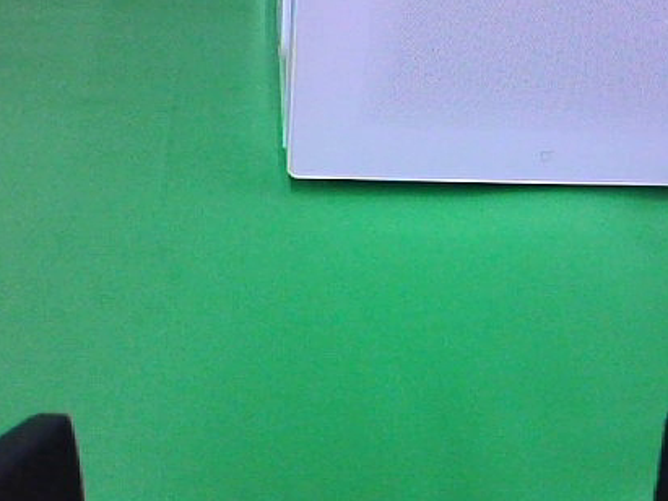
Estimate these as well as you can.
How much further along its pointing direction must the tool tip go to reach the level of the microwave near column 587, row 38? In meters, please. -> 0.388 m
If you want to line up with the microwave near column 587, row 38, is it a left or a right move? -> Right
